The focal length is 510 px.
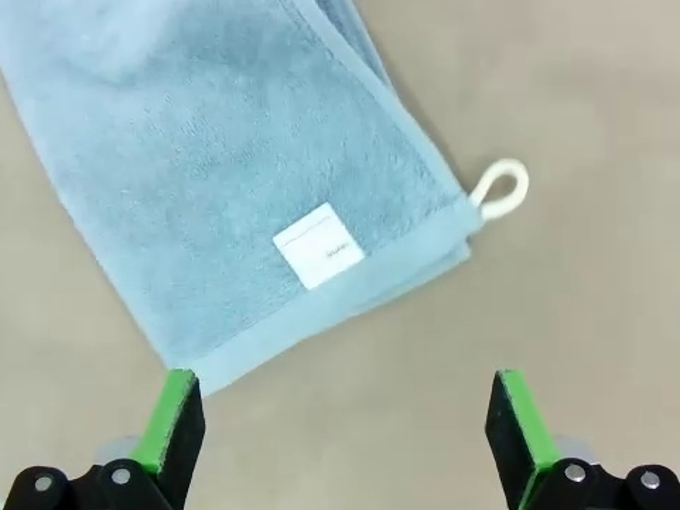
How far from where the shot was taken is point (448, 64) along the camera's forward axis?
0.221m

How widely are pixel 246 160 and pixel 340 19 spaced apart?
78mm

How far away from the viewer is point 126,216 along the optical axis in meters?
0.240

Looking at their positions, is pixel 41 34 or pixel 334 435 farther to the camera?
pixel 334 435

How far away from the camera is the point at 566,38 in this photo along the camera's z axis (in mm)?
216

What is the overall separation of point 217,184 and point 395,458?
0.183 m

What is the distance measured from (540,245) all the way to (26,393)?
314mm

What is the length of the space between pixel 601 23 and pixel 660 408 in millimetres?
241

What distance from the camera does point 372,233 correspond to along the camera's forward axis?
243mm

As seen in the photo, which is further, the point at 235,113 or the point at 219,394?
the point at 219,394

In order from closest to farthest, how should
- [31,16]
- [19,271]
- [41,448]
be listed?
[31,16]
[19,271]
[41,448]

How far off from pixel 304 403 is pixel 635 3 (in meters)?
0.277

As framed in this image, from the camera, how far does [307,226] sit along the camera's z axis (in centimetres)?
24.2

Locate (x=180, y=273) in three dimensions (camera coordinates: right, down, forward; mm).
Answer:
(-80, 9, 248)

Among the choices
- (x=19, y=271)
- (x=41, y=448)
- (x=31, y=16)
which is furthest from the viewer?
(x=41, y=448)

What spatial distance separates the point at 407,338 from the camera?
0.854 feet

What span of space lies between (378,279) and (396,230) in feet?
0.084

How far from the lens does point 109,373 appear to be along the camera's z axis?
26.7 cm

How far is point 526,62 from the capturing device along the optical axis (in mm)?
221

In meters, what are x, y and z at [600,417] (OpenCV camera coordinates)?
(0.160, 0.102, 0.278)

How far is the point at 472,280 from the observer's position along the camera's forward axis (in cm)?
25.1

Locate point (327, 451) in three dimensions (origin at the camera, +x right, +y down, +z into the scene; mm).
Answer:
(-8, 113, 281)

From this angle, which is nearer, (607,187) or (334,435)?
(607,187)
